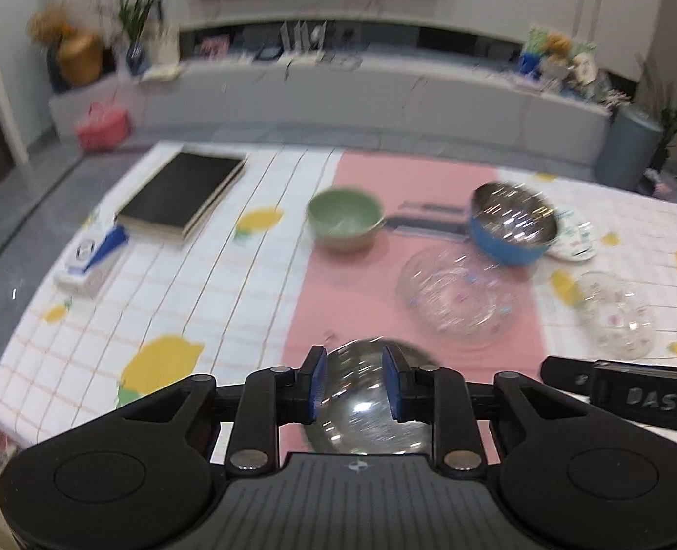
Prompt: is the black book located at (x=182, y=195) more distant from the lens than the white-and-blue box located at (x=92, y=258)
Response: yes

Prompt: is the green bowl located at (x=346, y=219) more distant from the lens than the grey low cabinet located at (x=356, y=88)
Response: no

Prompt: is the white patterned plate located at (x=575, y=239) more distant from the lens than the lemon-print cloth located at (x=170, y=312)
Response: yes

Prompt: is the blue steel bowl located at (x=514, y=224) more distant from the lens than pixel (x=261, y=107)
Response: no

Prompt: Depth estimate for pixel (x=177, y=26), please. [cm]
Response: 143.5 cm

